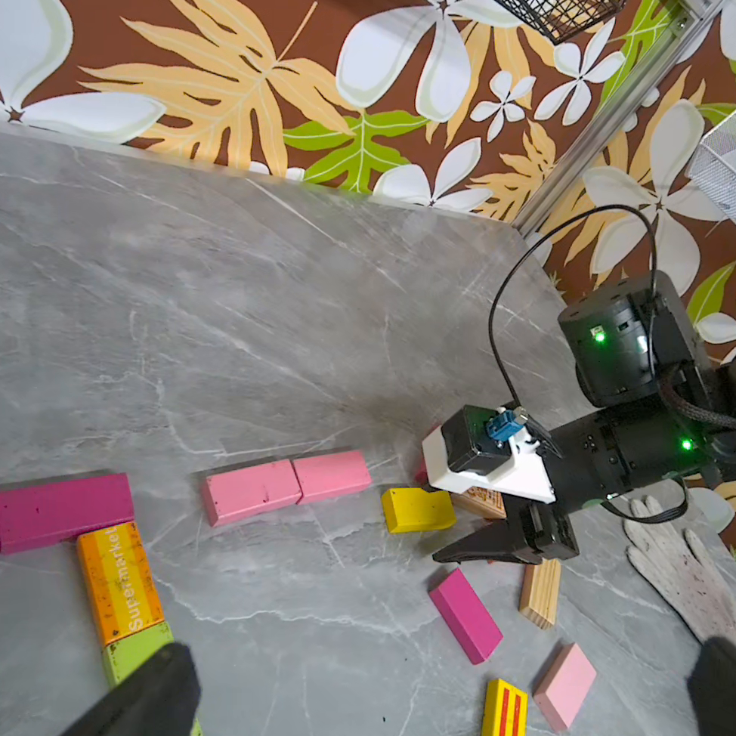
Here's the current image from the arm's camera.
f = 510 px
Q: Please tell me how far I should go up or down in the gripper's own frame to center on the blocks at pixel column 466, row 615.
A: The gripper should go 23.5 centimetres down.
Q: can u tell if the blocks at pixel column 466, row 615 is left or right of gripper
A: Confirmed: right.
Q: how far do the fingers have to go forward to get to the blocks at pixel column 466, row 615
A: Something like 21.0 centimetres.
